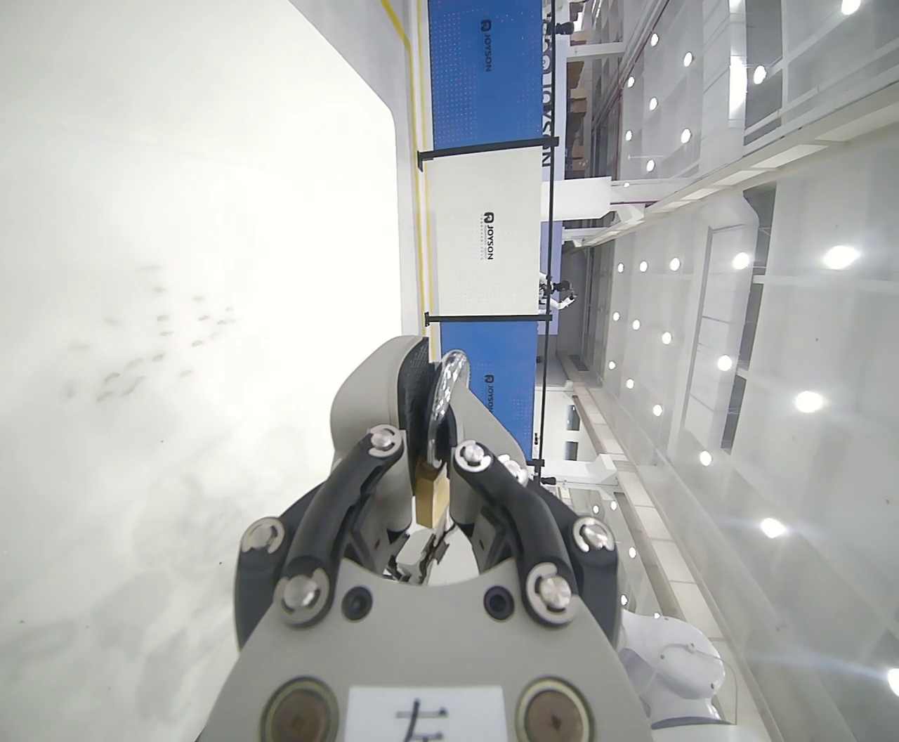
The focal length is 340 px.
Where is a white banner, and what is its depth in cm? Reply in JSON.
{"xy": [485, 197], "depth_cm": 310.7}
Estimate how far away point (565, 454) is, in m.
6.491
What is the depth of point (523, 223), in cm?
311.6
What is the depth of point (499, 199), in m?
3.090
